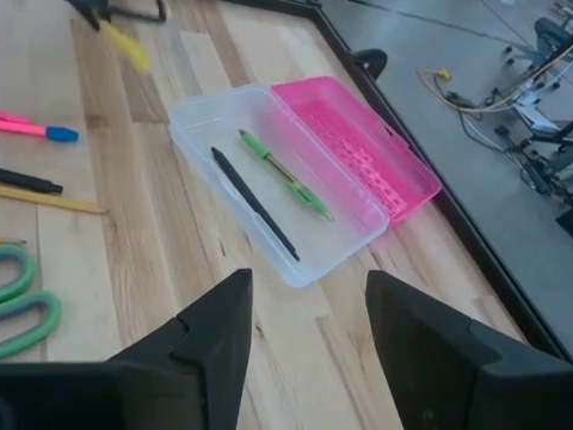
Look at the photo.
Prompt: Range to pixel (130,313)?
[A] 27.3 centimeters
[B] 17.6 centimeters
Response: A

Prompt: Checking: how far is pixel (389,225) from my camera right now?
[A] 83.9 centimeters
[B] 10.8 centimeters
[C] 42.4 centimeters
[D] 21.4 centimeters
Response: C

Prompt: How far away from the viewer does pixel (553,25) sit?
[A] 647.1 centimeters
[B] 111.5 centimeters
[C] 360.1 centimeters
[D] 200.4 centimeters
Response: C

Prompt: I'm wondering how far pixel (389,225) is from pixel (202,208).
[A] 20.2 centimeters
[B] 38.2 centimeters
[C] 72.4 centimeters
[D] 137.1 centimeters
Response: A

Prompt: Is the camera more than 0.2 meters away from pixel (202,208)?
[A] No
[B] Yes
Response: B

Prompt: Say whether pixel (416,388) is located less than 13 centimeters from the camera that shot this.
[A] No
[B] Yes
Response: B

